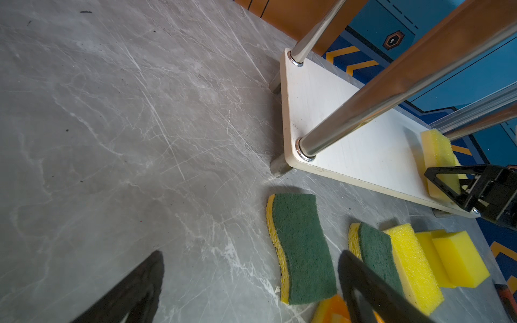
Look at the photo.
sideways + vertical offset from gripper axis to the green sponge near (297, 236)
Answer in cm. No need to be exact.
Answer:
right 6 cm, down 9 cm
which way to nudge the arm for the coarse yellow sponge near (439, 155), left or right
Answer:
right
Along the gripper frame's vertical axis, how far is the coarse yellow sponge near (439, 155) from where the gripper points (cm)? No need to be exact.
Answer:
down 6 cm
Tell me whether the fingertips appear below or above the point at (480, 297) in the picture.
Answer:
above
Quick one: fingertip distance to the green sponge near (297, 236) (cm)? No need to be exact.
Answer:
14 cm
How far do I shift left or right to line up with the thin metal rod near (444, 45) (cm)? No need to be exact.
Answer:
right 12 cm
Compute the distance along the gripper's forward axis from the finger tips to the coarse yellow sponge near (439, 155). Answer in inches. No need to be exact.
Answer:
9 in
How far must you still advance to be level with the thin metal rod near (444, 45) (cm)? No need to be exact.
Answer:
7 cm
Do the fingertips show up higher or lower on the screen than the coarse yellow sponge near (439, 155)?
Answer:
lower
